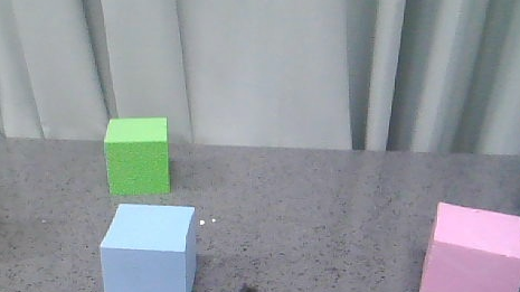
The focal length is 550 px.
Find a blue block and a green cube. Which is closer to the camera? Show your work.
Blue block: at (148, 248), depth ~ 37.7 cm
Green cube: at (135, 142), depth ~ 53.6 cm
Depths: 37.7 < 53.6
Closer: blue block
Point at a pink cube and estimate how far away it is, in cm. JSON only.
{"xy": [475, 263], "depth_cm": 39.0}
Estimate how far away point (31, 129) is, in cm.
68.7
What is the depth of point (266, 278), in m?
0.450
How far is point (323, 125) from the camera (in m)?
0.664
